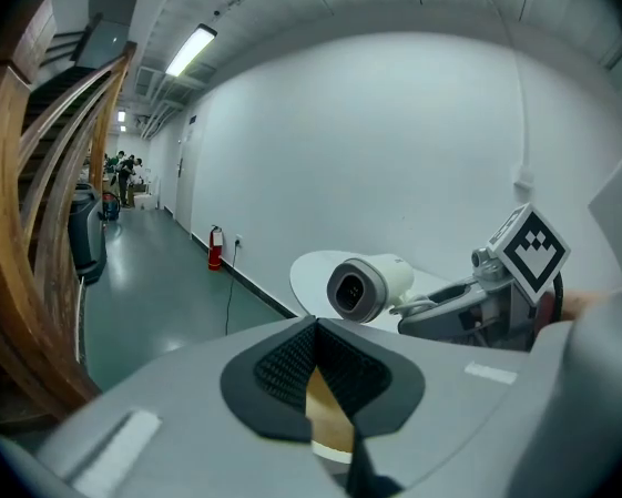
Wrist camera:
Is point (251, 281) more than 300 cm from where the picture was taken? Write 1 for yes and 0 for no.
0

What's the z-distance of point (292, 124) from the camera in cm? Number only.
101.0

Which one is closer up, point (403, 286) or point (445, 210)?
point (403, 286)

What is the Euclidean distance between point (292, 124) and point (365, 267) in cm? Number only.
125.5

Identify whichever of point (267, 190) and point (458, 271) lies farther from the camera.
point (267, 190)

Where along the depth axis is point (365, 267), counting from the camera in cm? Number only.
16.5

need distance point (458, 271) to point (267, 190)
(Unit: cm) Number only.
131.5

